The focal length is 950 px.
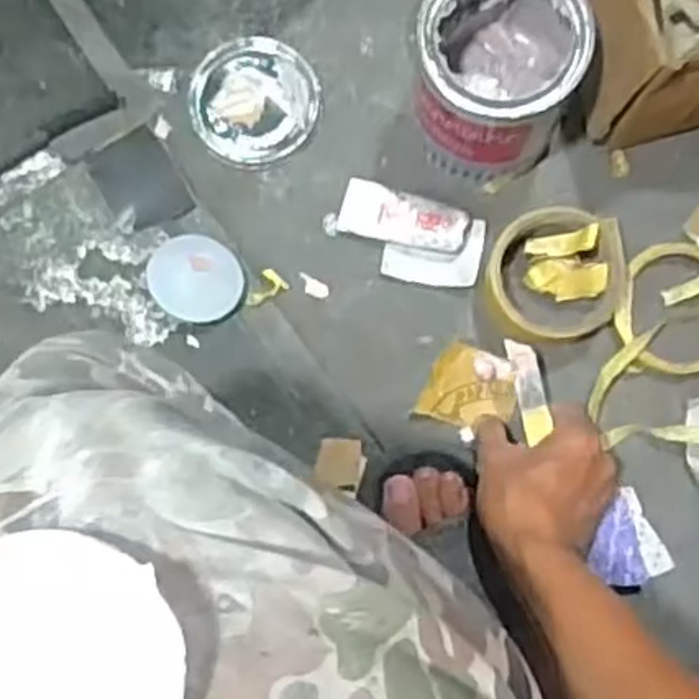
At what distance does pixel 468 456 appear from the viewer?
0.639 metres

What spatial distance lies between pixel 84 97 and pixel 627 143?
0.389 meters

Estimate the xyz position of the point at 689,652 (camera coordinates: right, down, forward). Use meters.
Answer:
(0.234, 0.208, 0.644)

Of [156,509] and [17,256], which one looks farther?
[17,256]

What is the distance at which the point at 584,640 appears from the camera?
463 millimetres

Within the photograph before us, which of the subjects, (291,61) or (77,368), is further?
(291,61)

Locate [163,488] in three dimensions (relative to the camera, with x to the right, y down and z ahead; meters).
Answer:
(-0.050, 0.037, 0.255)

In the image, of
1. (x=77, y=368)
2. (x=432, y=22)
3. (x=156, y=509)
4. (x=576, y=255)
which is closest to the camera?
(x=156, y=509)

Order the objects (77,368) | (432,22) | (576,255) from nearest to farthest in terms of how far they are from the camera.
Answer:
1. (77,368)
2. (432,22)
3. (576,255)

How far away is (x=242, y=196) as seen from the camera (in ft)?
2.271

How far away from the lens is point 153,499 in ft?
0.823

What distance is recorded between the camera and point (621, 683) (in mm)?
435

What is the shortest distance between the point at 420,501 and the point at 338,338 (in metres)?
0.131

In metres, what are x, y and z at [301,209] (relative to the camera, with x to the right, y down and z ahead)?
(-0.035, -0.101, 0.690)

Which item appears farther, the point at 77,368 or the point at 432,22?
the point at 432,22

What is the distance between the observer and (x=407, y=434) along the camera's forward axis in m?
0.659

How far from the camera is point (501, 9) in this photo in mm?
634

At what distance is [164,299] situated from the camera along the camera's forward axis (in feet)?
2.156

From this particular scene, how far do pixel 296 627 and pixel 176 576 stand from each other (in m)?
0.040

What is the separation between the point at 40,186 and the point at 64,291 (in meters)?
0.079

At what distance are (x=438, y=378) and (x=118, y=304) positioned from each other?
0.761ft

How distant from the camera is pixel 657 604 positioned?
0.649 meters

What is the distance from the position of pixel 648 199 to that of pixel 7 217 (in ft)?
1.513
